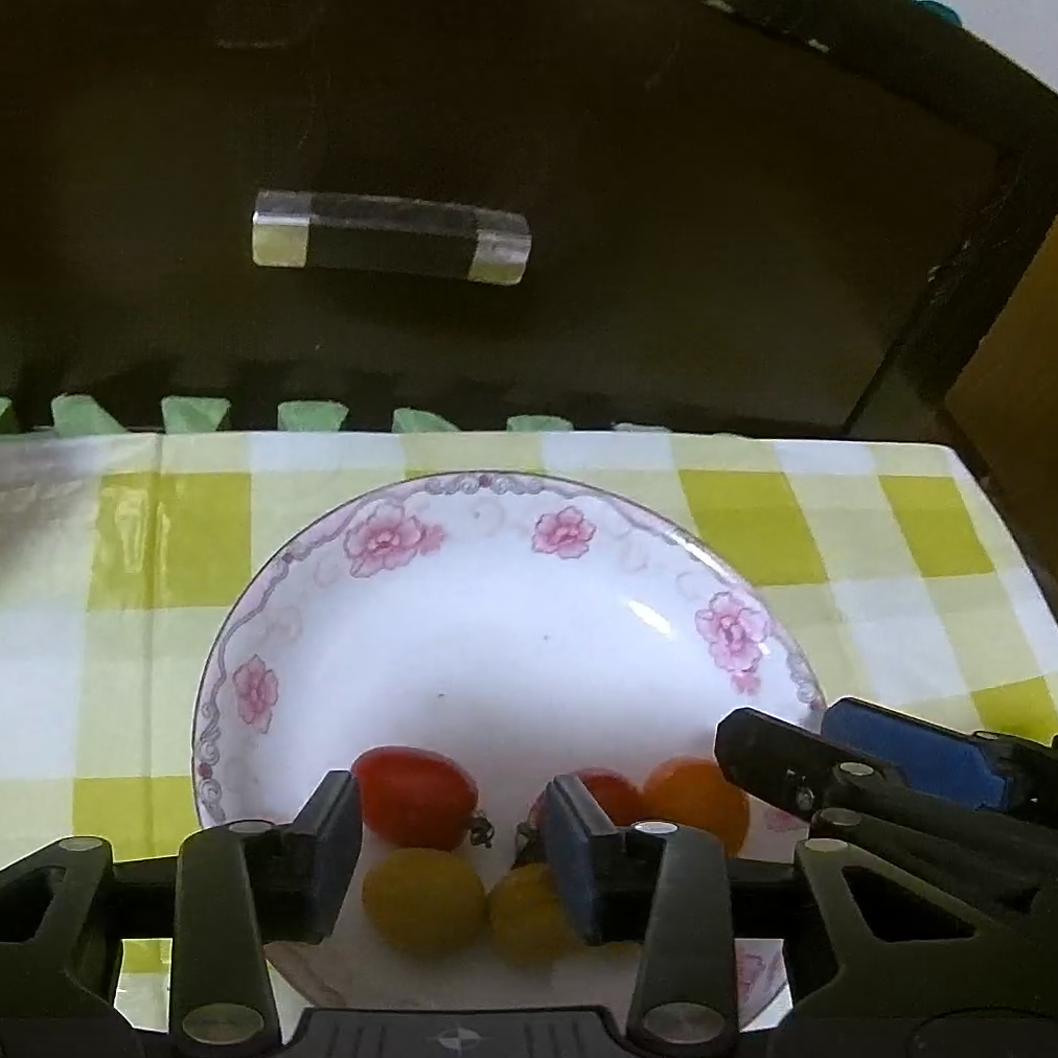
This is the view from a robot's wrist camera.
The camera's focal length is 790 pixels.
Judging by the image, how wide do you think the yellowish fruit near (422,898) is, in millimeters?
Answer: 30 mm
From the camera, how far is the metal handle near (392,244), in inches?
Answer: It's 8.9 in away.
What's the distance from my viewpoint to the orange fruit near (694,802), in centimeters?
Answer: The depth is 19.4 cm.
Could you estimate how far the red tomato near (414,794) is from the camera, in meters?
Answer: It's about 0.187 m away.
